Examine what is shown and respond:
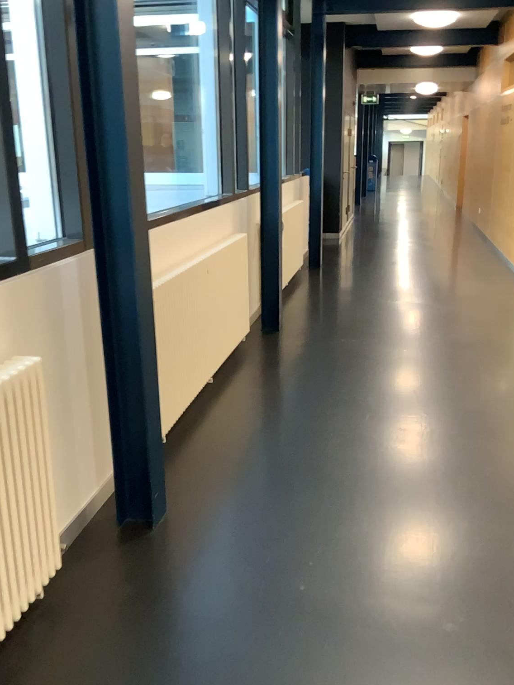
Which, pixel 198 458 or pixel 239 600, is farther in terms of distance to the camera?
pixel 198 458

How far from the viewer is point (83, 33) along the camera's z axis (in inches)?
103

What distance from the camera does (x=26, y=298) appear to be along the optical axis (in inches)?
94.3

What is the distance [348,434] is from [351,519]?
883mm

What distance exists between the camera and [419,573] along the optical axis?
98.7 inches

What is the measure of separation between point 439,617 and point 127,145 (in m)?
1.90

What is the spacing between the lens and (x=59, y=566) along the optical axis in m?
2.54

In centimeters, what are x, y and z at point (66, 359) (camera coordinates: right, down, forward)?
(-72, 7, 273)

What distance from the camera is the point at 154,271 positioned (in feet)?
12.3

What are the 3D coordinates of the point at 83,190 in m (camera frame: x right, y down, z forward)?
(-0.68, -0.60, 2.86)

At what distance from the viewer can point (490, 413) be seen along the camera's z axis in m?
3.97

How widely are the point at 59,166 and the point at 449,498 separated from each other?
6.85ft

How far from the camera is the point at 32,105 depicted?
2470 mm

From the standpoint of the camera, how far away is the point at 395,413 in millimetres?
3992

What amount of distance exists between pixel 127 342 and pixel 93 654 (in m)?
1.09

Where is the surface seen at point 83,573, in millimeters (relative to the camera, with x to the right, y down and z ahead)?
(-618, 822, 2542)

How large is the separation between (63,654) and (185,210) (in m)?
2.69

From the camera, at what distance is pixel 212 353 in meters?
4.66

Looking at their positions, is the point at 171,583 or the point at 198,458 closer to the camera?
the point at 171,583

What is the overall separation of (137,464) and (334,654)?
42.5 inches
